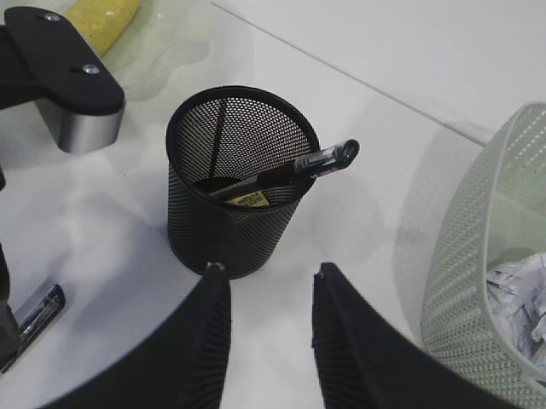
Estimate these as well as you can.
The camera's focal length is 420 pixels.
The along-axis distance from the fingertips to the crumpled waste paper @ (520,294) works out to 13 centimeters.
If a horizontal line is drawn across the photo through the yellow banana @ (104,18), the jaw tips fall below it.
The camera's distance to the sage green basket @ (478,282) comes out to 22 centimeters.
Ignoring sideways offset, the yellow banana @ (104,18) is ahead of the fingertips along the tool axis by 28 centimeters.
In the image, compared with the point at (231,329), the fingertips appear higher.
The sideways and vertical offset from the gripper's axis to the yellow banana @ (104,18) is 13 centimeters left and 6 centimeters up.
